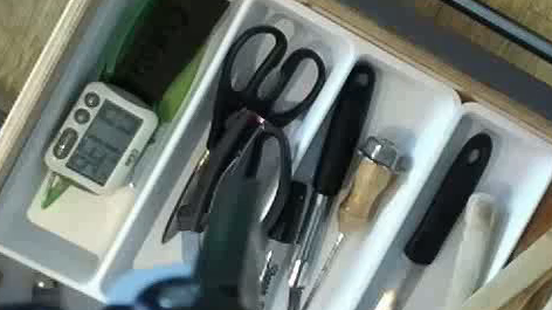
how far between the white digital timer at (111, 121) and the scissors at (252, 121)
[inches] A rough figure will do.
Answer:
around 4 inches
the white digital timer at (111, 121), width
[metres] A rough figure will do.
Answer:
around 0.06 metres
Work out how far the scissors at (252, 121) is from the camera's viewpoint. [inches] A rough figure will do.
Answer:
around 27 inches
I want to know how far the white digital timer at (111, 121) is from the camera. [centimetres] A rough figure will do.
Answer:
around 68 centimetres
